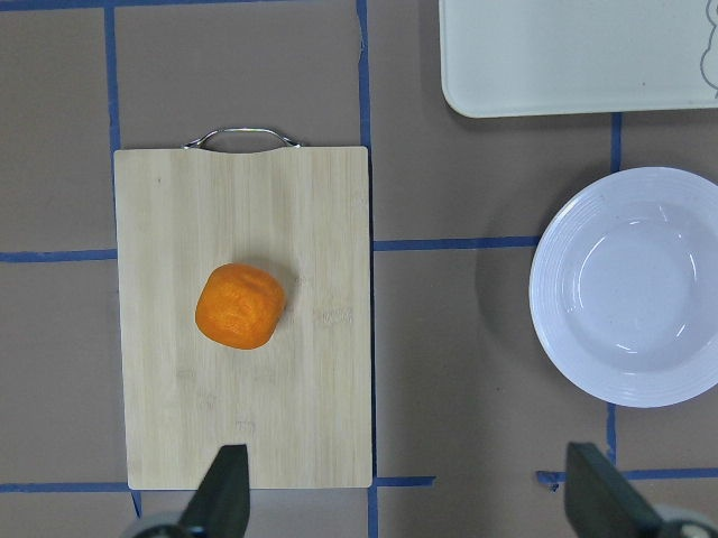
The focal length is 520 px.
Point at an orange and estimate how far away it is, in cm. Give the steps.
Pixel: (242, 299)
Endpoints: (223, 343), (257, 268)
Size in the image = √((257 - 223)² + (343 - 268)²) = 82 px
Actual size ≈ 7.1 cm
Depth = focal length · actual size / size in the image = 520 · 7.1 / 82 = 45.0 cm
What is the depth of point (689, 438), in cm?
52.1
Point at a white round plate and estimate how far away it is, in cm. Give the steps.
Pixel: (624, 285)
Endpoints: (623, 170), (623, 405)
Size in the image = 405 - 170 = 235 px
Actual size ≈ 21.8 cm
Depth = focal length · actual size / size in the image = 520 · 21.8 / 235 = 48.2 cm
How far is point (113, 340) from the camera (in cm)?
51.5
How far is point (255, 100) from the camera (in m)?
0.50
